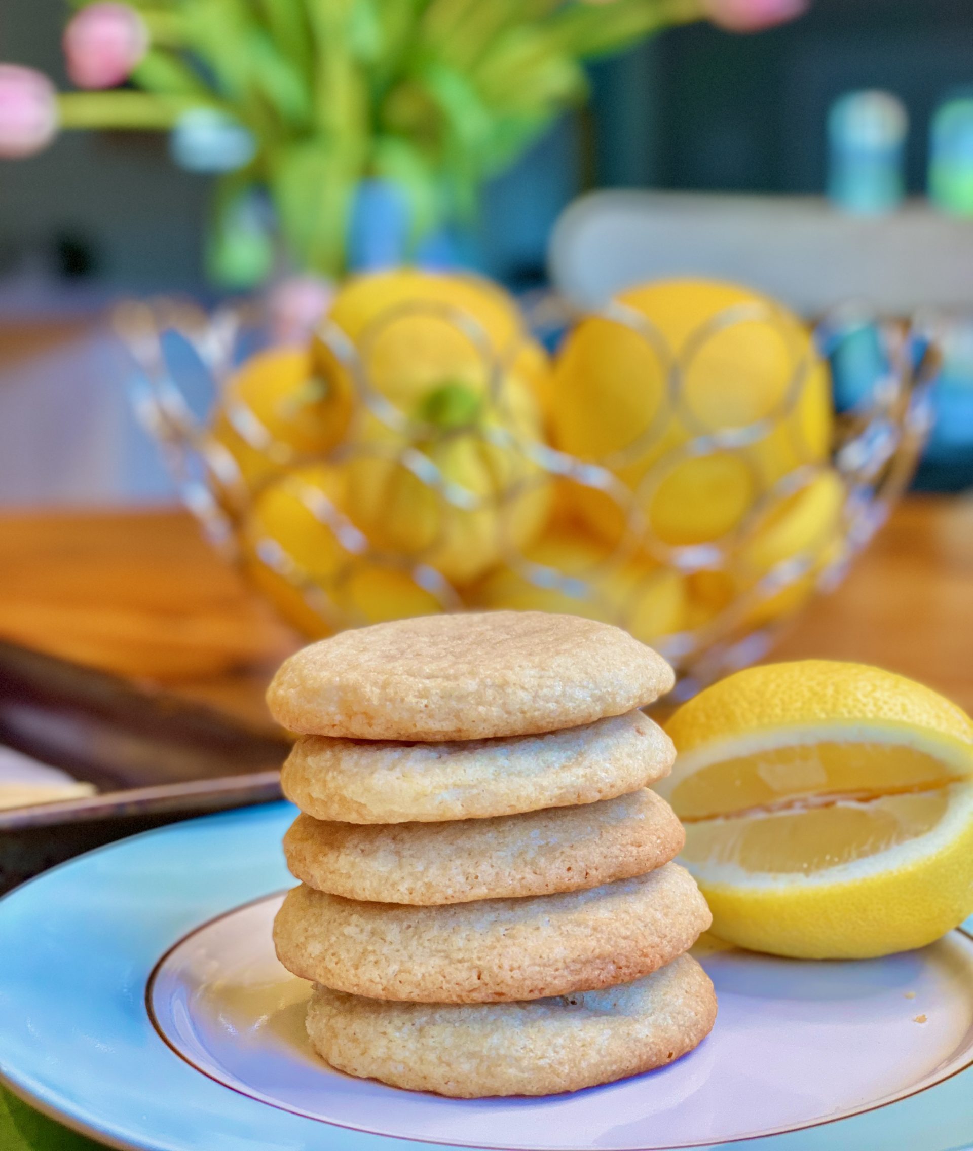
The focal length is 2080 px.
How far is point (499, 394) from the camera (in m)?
0.527
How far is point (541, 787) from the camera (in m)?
0.351
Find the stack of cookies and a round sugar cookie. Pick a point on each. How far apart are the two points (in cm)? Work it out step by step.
Stack of cookies: pixel (486, 856), depth ~ 35.4 cm
Round sugar cookie: pixel (492, 940), depth ~ 35.3 cm
Gap in the image plane ~ 1.4 cm
Depth gap = 35.4 - 35.3 = 0.1 cm
Straight-line distance = sqrt(gap in the image plane**2 + depth gap**2) = sqrt(1.4**2 + 0.1**2) = 1.4 cm
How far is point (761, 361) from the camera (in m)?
0.527
